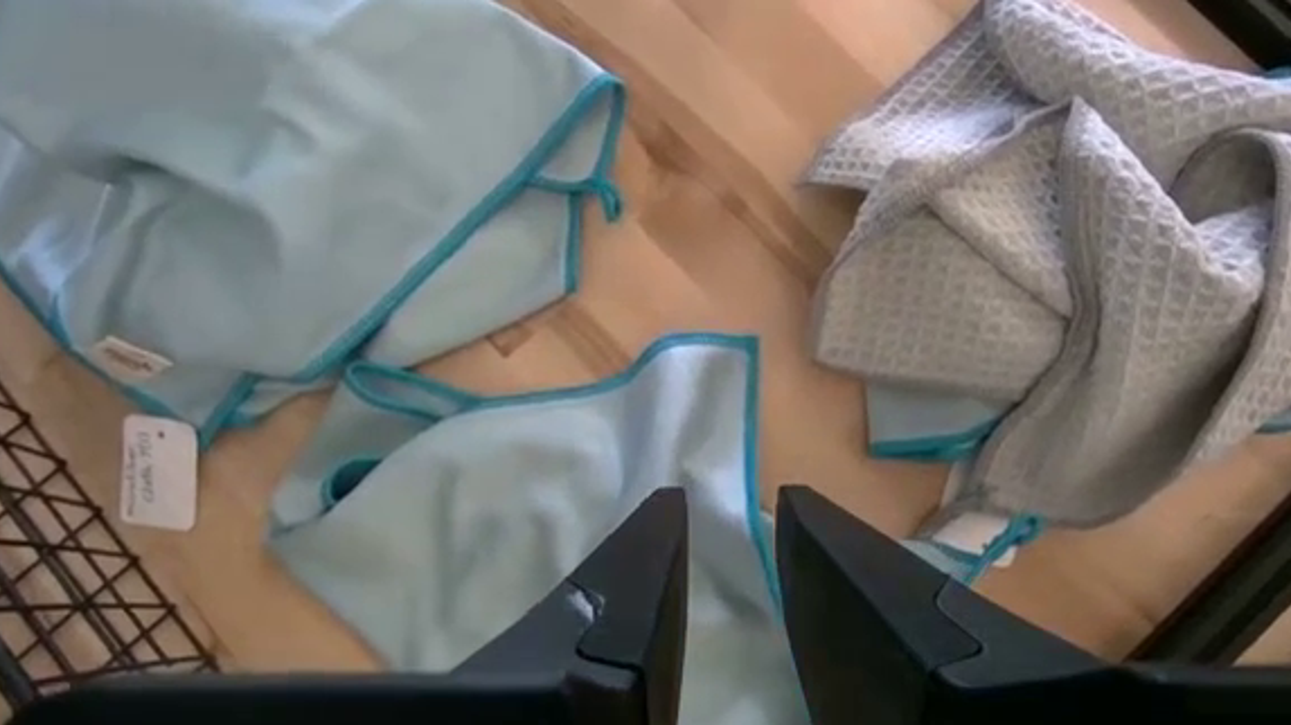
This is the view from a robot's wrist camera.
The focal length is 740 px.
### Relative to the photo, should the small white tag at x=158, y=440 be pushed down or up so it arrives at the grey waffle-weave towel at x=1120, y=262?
up

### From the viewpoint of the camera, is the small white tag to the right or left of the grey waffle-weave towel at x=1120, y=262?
left

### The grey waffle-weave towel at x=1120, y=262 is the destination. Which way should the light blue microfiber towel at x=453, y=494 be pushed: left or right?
right

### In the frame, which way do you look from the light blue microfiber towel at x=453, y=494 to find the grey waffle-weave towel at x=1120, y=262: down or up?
up

